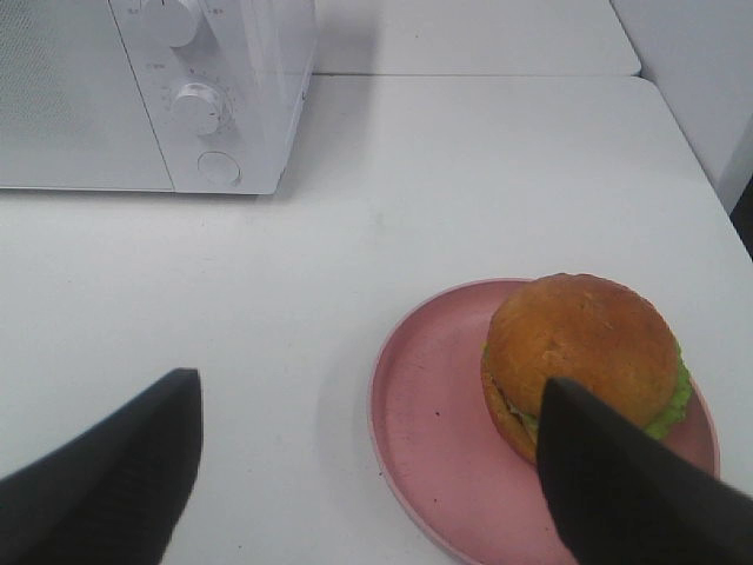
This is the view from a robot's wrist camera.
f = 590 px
Is the pink plate near <430, 430> still farther away than 0.3 m along the line the tool tip is pointing? Write 1 for yes and 0 for no.
0
Which side would I find the pink plate near <430, 430> on relative to my fingers, left or right?
right
